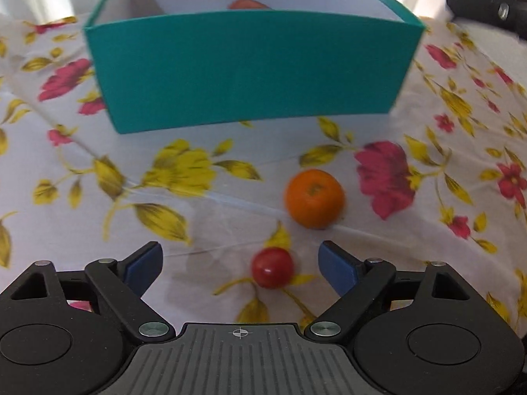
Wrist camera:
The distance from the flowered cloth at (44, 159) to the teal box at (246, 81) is 19.3 centimeters.
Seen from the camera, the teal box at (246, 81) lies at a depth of 22.4 centimeters.
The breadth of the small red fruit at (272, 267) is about 2.7 centimeters.
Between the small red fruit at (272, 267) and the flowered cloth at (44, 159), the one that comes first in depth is the small red fruit.
